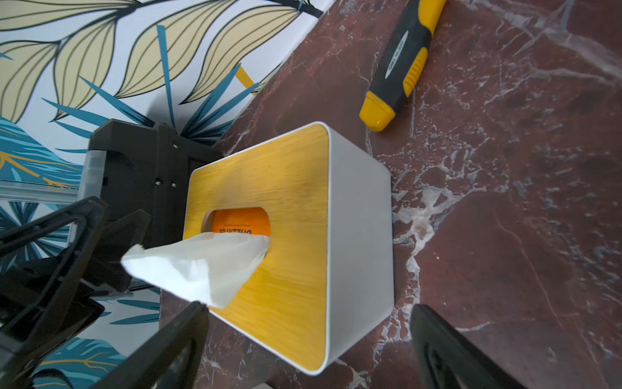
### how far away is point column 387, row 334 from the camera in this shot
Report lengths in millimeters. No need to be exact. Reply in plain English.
The estimated depth of point column 387, row 334 from the camera is 177 mm.

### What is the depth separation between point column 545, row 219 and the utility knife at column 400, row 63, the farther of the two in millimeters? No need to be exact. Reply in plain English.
Relative to point column 545, row 219, the utility knife at column 400, row 63 is further back by 51 mm.

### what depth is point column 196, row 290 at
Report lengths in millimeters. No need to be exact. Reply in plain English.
The distance from the camera to point column 196, row 290 comes out to 113 mm.

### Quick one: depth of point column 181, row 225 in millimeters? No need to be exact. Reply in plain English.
From where the picture was taken, point column 181, row 225 is about 308 mm away.

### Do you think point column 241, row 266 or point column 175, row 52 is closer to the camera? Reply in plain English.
When point column 241, row 266 and point column 175, row 52 are compared by distance to the camera, the closer is point column 241, row 266.

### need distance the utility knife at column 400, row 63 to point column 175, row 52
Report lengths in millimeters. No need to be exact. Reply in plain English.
The utility knife at column 400, row 63 and point column 175, row 52 sit about 320 mm from each other.

